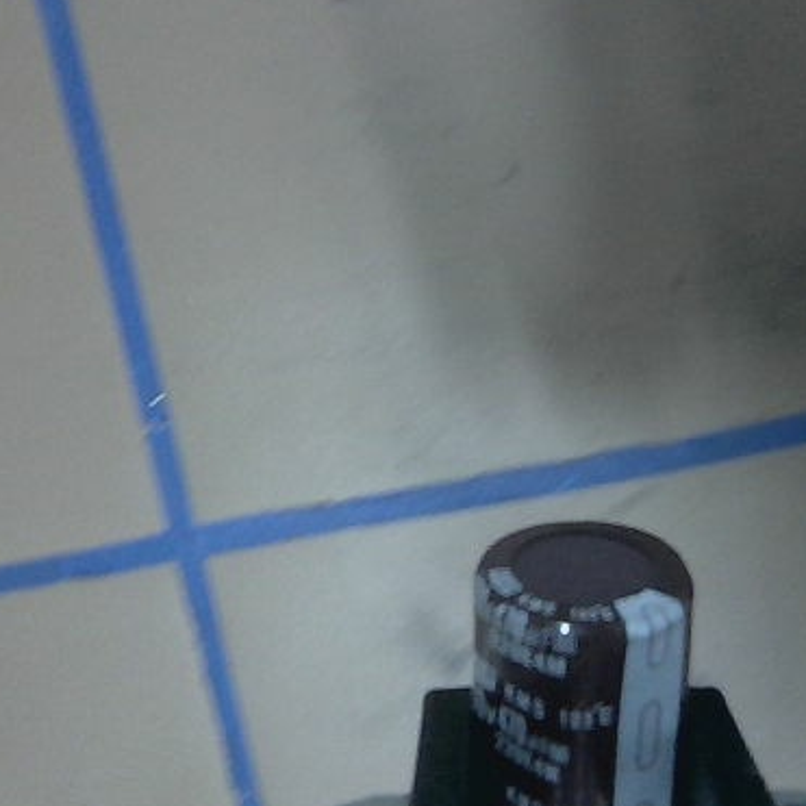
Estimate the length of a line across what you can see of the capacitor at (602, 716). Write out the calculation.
Real size ~ 2.8 cm
Opposite edges: (474, 712), (678, 719)
Size in the image = sqrt((678 - 474)**2 + (719 - 712)**2) = 204 px
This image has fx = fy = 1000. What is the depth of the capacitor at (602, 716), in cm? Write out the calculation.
Distance from the camera = focal length * real size / size in the image = 1000 * 2.8 / 204 = 13.7 cm
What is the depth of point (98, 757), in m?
0.347
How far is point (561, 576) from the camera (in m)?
0.137
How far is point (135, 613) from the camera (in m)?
0.338
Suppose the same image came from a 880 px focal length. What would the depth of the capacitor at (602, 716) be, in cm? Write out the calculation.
Distance from the camera = focal length * real size / size in the image = 880 * 2.8 / 204 = 12.1 cm
